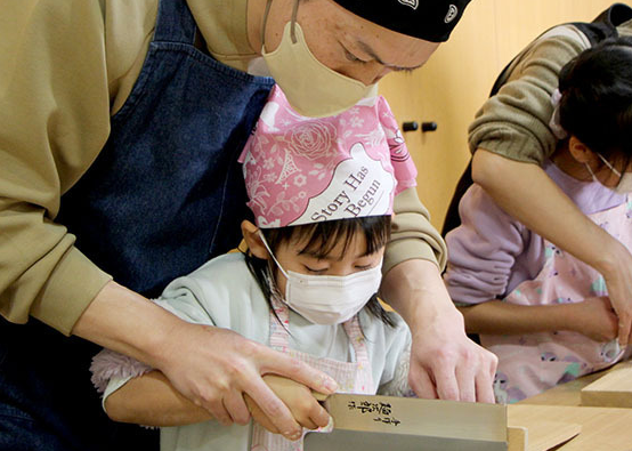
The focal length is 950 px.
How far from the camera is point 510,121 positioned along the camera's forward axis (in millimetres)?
1882

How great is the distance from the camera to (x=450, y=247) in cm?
204

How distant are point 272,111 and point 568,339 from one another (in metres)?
1.00

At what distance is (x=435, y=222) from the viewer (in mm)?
2942

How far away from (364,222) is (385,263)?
16 centimetres

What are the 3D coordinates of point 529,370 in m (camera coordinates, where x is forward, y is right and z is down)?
(1.99, 0.45, 0.31)

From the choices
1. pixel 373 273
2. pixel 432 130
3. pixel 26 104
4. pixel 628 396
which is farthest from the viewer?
pixel 432 130

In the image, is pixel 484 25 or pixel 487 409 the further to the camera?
pixel 484 25

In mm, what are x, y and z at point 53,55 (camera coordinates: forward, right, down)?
(1039, -286, -185)

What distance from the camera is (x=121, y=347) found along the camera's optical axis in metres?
1.09

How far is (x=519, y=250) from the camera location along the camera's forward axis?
1.97 m

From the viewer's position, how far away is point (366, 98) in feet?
4.35

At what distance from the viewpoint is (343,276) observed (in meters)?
1.30

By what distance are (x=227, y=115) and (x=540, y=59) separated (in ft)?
2.98

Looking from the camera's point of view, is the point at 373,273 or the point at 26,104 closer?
the point at 26,104

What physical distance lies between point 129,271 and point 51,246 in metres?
0.18

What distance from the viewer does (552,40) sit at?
6.41ft

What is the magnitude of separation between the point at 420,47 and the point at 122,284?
480 mm

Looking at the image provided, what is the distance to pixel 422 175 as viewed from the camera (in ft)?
9.25

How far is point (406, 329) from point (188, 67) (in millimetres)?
558

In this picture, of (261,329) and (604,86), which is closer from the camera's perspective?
(261,329)

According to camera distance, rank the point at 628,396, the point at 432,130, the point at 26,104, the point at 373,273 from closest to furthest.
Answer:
the point at 26,104 < the point at 373,273 < the point at 628,396 < the point at 432,130

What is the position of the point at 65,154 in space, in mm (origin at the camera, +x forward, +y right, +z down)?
(1078, -281, -80)
